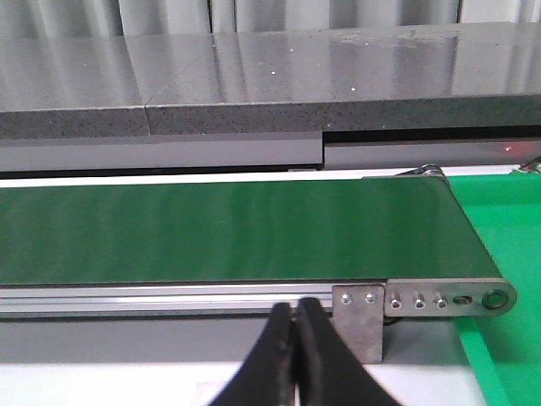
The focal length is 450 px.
(1) Is the green tray at <529, 354> left or right of the robot hand?
[A] left
[B] right
Solution: [B]
(2) Based on the wrist camera, what up or down move of the end effector aligns it with the green tray at <529, 354>?
[A] down by 13.4cm
[B] up by 13.4cm
Solution: [A]
(3) What advance is still needed to bring the fingertips level with the green tray at <529, 354>?
[A] 16.5cm
[B] 9.8cm
[C] 47.3cm
[D] 28.0cm
Solution: [A]
